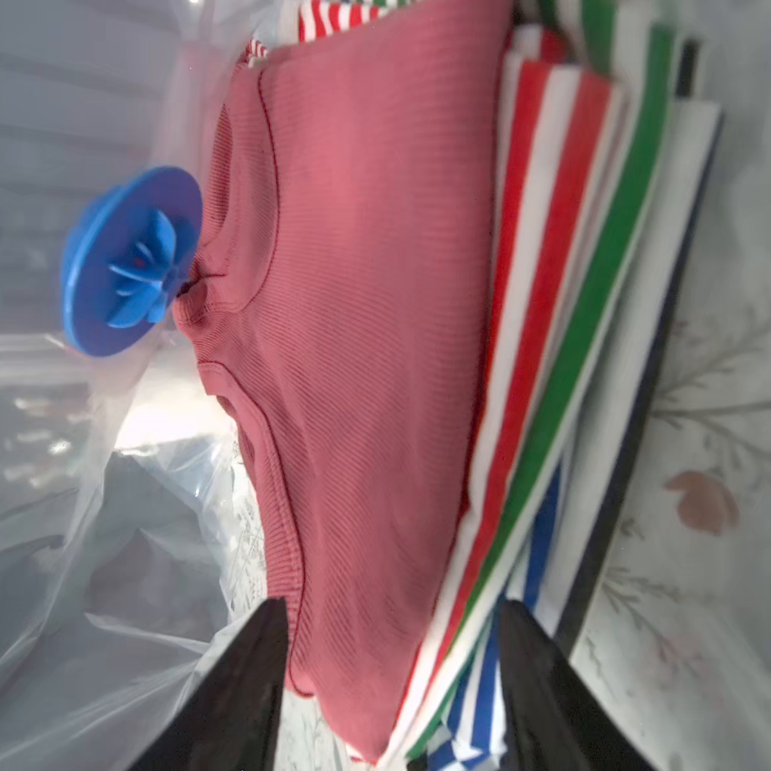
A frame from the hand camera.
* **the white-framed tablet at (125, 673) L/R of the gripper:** Not in frame.
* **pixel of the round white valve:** No round white valve in view.
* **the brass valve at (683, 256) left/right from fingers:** Not in view.
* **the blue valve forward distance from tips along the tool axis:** 1.8 inches.
